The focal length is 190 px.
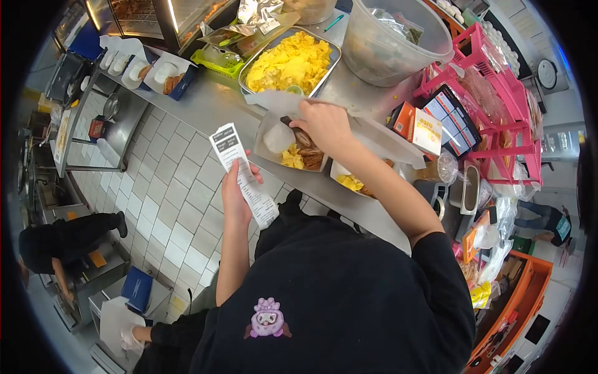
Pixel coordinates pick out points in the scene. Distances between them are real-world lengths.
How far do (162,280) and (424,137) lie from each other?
1.955m

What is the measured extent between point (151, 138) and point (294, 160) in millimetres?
1403

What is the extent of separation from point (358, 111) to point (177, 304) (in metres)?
1.874

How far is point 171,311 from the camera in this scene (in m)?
1.149

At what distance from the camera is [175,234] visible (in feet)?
4.120

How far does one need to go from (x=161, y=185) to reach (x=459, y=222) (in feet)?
6.005

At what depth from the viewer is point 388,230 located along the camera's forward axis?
54.7cm

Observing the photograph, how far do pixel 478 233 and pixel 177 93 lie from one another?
1133mm

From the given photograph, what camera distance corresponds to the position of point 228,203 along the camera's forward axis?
323 millimetres

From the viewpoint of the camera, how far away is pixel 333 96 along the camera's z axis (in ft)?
1.729

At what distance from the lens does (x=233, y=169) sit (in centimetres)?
33.8

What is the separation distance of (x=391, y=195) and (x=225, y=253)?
0.318 meters

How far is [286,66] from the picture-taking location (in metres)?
0.439

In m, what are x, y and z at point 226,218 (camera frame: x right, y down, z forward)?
(-0.136, 0.057, 0.327)

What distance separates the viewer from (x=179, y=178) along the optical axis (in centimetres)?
124.3

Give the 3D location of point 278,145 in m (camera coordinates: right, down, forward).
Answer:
(-0.057, -0.102, 0.468)

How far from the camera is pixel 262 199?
0.390 metres

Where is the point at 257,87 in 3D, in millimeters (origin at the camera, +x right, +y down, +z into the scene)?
(-121, -274, 467)
